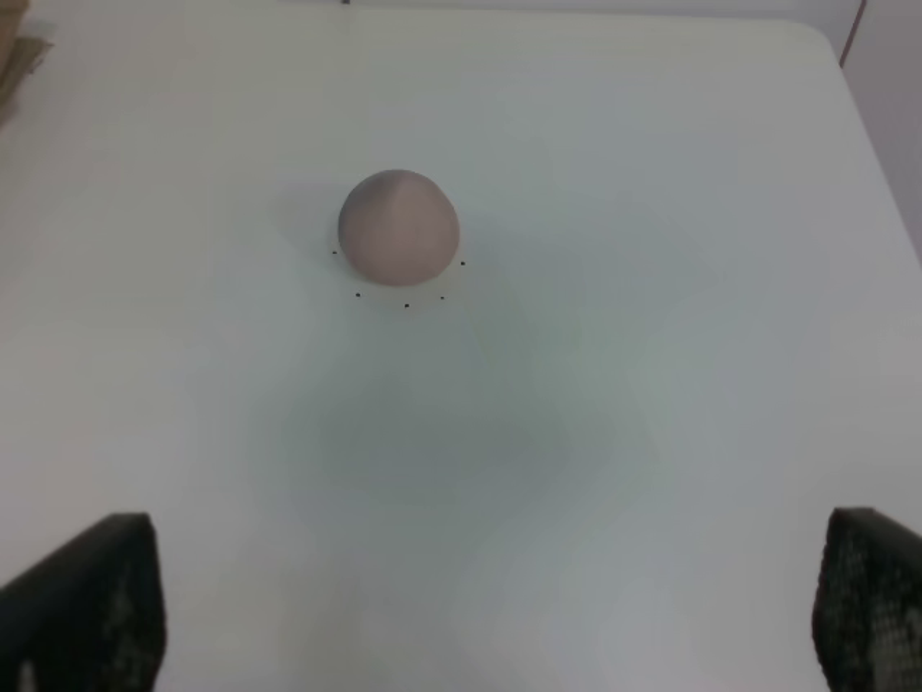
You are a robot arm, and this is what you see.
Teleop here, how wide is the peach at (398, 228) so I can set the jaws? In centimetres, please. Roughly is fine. ~7 centimeters.
